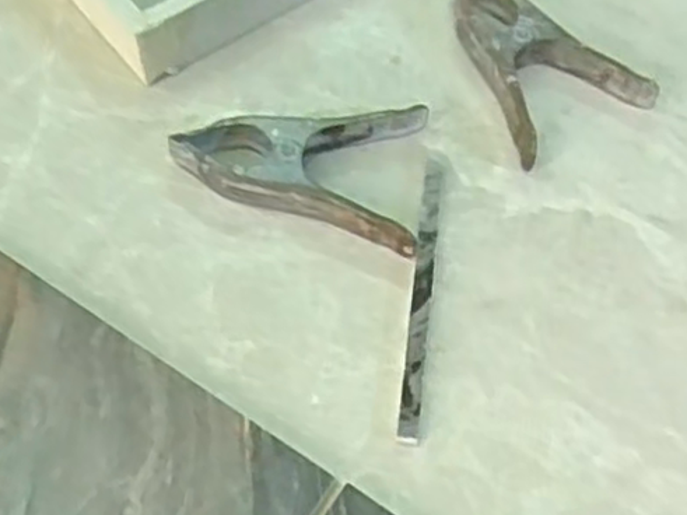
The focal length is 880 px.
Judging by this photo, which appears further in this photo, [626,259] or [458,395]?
[626,259]

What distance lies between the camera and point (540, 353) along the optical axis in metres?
0.516

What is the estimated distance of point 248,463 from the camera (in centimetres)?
47.5

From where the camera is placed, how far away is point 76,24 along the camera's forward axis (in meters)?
0.635

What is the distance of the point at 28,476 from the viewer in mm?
467

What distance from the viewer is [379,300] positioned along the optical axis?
533 mm

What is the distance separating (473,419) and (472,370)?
30 millimetres

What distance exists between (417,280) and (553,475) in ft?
0.447

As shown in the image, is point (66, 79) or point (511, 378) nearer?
point (511, 378)

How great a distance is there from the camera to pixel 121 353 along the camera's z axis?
0.504m

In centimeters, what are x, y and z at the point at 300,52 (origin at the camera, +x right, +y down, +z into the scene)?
(-3.1, -14.8, 63.7)

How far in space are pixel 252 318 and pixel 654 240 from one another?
259 mm

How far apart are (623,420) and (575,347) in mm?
49

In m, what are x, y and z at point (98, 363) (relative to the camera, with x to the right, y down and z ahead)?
(-0.139, 0.060, 0.500)

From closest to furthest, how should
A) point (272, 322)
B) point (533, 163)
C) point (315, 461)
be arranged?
1. point (315, 461)
2. point (272, 322)
3. point (533, 163)

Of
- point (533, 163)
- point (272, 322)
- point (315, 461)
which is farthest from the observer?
point (533, 163)

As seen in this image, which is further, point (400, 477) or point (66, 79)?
point (66, 79)

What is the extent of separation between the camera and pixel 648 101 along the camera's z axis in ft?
2.005

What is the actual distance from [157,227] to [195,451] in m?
0.148

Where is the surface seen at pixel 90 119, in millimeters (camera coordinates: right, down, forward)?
(-170, -92, 590)

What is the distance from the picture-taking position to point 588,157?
0.595 metres

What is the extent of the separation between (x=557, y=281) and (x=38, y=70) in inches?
14.92

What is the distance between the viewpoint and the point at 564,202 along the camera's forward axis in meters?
0.576
